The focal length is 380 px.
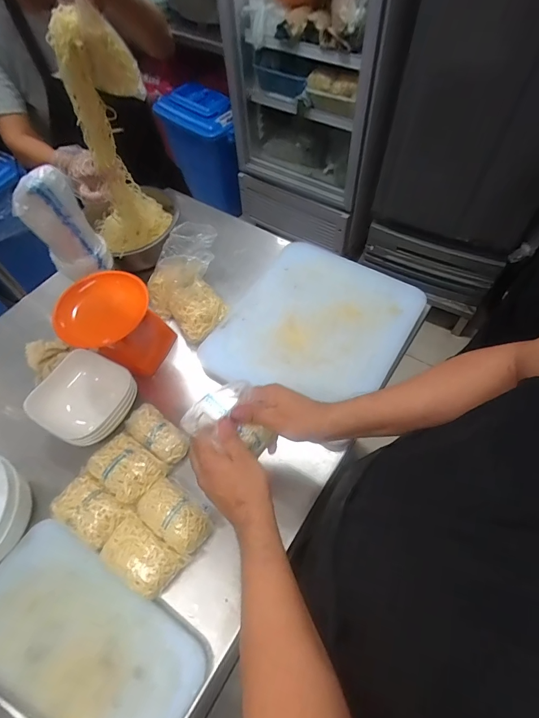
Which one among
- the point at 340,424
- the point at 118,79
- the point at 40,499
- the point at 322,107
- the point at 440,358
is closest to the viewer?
the point at 340,424

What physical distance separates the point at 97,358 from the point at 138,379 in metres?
0.090

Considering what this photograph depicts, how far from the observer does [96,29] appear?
53.5 centimetres

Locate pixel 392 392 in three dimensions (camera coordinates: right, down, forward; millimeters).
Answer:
(152, 40, 466)

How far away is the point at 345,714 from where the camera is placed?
313mm

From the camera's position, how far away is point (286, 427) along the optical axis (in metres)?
0.493

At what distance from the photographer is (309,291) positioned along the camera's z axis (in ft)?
2.723

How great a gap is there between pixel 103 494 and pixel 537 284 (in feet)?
3.225

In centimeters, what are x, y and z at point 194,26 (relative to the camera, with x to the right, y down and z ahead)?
(-30.4, -134.3, 150.4)

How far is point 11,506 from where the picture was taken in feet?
1.963

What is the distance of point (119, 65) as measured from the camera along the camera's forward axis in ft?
1.915

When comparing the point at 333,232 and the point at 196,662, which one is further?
the point at 333,232

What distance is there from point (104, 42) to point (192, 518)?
718 millimetres

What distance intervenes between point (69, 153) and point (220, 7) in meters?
1.015

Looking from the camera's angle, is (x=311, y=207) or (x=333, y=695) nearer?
(x=333, y=695)

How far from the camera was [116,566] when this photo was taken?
0.558 meters

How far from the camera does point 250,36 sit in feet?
4.434

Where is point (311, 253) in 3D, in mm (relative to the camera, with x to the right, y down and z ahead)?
(94, -237, 843)

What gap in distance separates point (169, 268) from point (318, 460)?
473 millimetres

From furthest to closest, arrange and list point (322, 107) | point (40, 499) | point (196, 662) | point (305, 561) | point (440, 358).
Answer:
point (440, 358) → point (322, 107) → point (40, 499) → point (196, 662) → point (305, 561)

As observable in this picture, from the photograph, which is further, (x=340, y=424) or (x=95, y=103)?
(x=95, y=103)

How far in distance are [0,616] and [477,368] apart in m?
0.703

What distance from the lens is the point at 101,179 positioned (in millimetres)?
742
